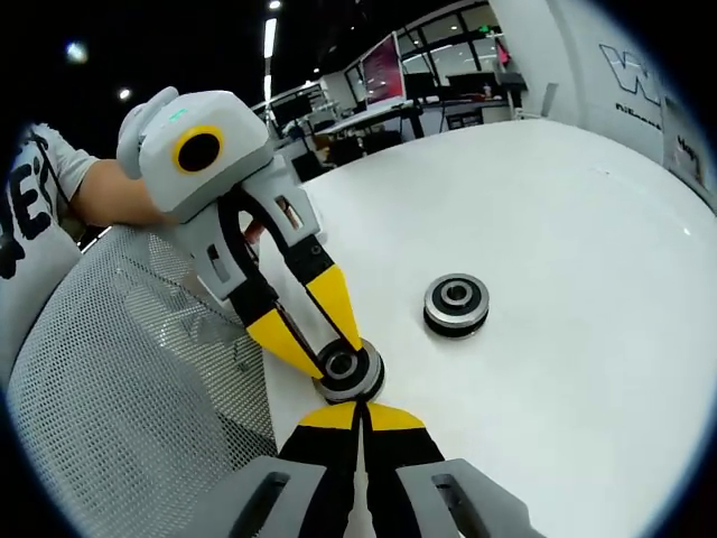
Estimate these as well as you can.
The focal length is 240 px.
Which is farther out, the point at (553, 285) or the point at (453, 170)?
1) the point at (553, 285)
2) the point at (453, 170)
2
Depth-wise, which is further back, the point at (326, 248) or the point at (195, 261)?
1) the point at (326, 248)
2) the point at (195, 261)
1
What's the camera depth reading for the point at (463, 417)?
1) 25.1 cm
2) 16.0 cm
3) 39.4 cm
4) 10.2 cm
4
